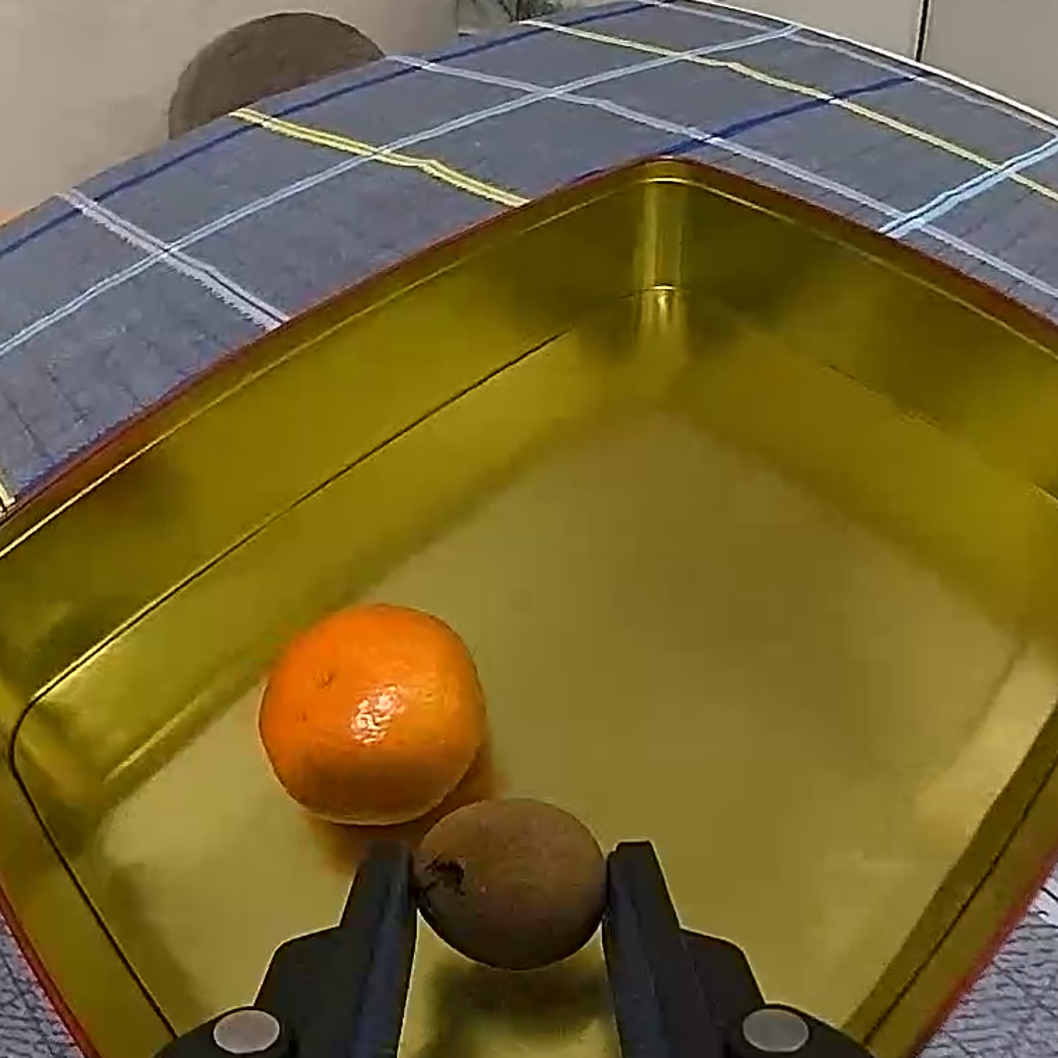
[request] how wide is the brown fruit seen at x=507, y=873, more than 0.05 metres? Return a boolean.
[reply] false
[request] Quick one: depth of the gold tin tray?
[reply] 0.19 metres from the camera.
